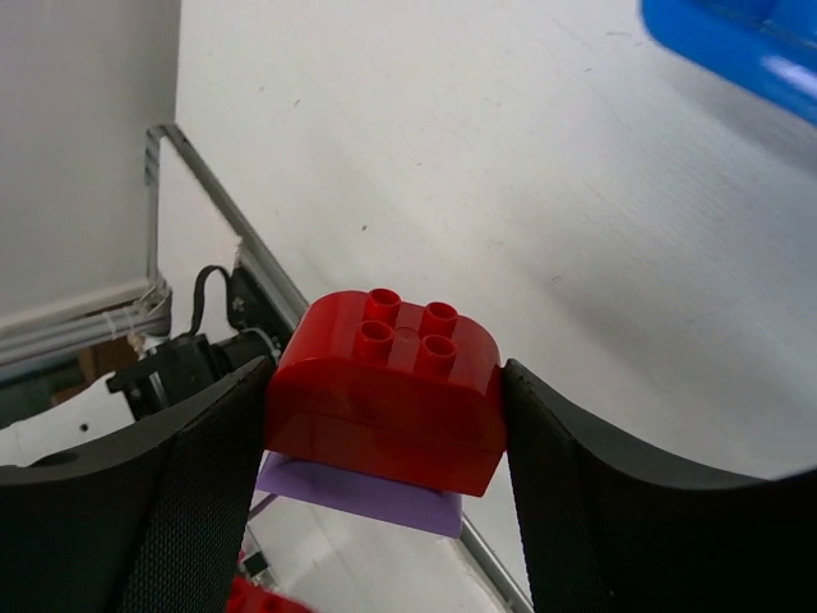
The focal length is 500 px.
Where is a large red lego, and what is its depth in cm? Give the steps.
Position in the image: (384, 390)
Edge pixels: (281, 359), (500, 410)
Size in pixels = √((500 − 281)² + (410 − 359)²) = 225 px
True size ≈ 5.7 cm
Depth = focal length × true size / size in pixels = 500 × 5.7 / 225 = 12.7 cm
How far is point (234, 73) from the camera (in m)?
0.443
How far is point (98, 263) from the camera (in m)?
0.722
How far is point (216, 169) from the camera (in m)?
0.524
